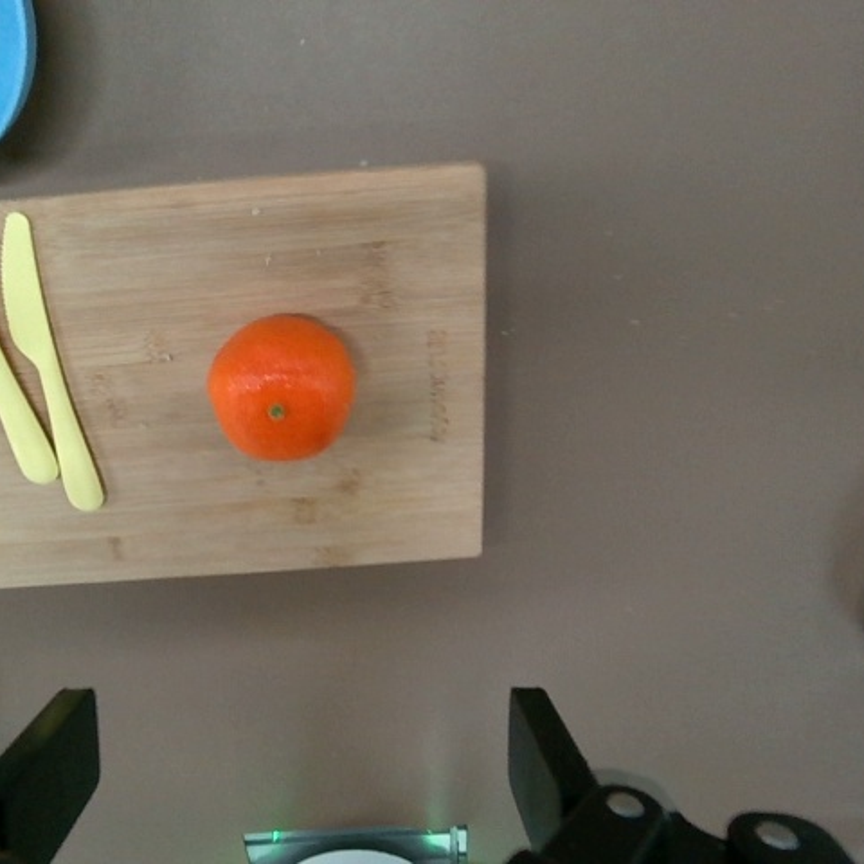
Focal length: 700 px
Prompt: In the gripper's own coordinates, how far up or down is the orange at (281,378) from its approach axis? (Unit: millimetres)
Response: 76 up

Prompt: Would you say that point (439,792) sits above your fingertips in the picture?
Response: no

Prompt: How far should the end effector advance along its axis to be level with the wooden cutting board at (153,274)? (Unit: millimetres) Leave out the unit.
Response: 211

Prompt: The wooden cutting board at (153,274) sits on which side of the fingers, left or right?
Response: left

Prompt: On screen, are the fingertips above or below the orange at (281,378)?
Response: below

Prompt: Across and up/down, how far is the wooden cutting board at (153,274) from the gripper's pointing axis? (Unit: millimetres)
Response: 92 left / 130 up

